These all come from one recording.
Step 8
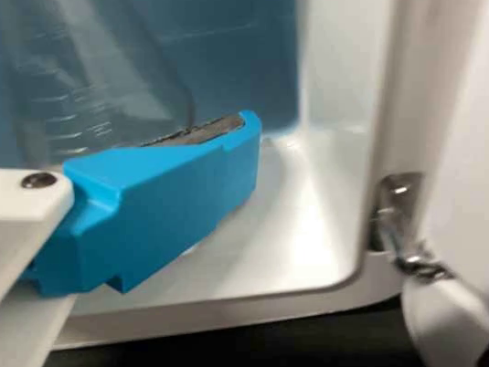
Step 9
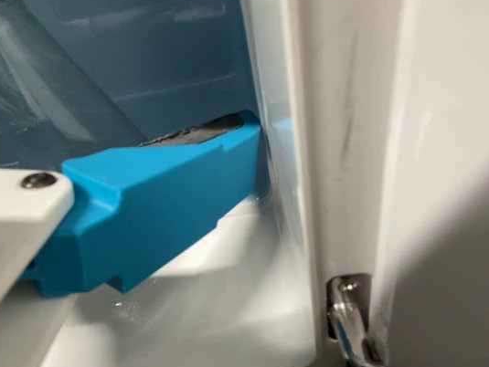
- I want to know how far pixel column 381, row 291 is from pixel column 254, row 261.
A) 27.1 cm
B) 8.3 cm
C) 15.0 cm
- B)
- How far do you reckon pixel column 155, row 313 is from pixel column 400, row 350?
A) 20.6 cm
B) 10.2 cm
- B)
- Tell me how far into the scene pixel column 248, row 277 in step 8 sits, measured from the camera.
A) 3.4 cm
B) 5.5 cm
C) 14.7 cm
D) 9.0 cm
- C)
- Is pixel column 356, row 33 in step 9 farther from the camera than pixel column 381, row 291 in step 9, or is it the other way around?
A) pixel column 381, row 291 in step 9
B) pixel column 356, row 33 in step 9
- A)
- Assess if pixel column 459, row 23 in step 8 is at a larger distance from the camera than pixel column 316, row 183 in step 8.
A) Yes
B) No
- B)
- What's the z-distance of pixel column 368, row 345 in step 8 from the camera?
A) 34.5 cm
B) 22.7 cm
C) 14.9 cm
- C)
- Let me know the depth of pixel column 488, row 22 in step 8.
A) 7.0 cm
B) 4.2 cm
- A)
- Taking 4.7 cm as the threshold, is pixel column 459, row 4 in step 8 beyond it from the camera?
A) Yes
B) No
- A)
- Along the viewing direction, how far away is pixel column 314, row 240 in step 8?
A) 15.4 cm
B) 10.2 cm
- A)
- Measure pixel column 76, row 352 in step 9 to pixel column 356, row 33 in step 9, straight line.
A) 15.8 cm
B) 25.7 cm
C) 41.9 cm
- A)
